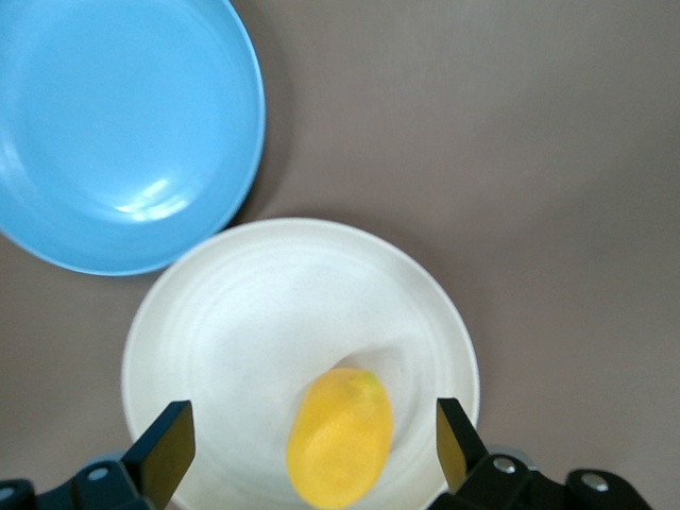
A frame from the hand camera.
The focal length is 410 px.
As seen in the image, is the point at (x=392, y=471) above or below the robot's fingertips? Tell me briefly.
The point at (x=392, y=471) appears below the robot's fingertips in the image.
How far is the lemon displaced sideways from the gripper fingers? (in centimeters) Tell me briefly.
Close to 1.1 cm to the right.
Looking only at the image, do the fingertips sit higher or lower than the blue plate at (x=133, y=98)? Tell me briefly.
In the image, the fingertips appear lower than the blue plate at (x=133, y=98).
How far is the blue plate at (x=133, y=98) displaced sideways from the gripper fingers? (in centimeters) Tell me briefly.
Close to 11.5 cm to the left.
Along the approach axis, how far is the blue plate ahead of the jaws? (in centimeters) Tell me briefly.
About 10.2 cm along the axis.
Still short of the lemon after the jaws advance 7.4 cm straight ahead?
no
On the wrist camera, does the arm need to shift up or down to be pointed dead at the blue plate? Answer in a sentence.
Move the hand up.
